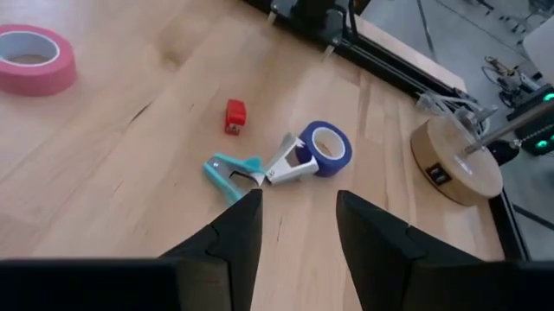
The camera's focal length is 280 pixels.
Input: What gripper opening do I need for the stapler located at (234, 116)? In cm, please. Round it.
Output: about 2 cm
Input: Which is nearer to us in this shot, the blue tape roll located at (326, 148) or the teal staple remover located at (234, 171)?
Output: the teal staple remover
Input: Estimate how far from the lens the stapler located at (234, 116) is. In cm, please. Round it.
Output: about 28 cm
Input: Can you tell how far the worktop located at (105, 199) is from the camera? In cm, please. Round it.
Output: about 21 cm
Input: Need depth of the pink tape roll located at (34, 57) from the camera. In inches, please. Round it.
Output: about 10 in
